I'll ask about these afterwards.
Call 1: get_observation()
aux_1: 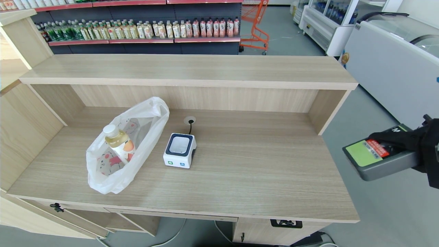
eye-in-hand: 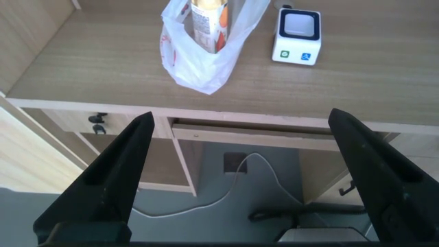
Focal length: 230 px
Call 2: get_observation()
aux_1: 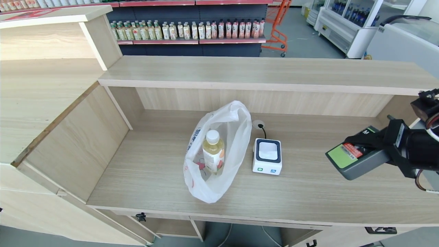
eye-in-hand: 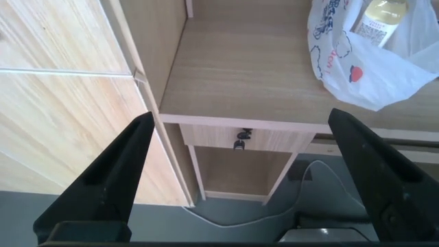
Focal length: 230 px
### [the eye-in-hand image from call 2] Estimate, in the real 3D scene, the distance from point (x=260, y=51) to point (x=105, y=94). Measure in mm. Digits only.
348

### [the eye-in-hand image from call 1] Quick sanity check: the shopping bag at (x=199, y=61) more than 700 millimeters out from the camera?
No.

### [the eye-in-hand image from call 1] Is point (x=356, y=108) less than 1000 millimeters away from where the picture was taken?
Yes.

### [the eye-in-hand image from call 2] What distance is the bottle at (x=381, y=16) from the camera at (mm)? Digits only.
390

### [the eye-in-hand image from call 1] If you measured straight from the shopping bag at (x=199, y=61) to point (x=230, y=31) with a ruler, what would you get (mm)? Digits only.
178

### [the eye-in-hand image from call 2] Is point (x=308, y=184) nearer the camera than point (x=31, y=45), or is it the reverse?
point (x=31, y=45)

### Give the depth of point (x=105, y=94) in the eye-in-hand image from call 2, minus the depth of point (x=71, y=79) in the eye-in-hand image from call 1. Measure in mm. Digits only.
-111

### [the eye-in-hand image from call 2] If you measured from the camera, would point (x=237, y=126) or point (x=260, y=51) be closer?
point (x=237, y=126)

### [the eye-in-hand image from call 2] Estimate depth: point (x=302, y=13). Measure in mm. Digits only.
631

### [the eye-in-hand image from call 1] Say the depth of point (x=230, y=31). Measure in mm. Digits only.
494

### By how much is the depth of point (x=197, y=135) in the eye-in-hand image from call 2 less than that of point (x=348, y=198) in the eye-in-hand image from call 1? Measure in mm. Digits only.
410

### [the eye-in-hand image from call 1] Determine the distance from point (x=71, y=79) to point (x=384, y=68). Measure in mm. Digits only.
688

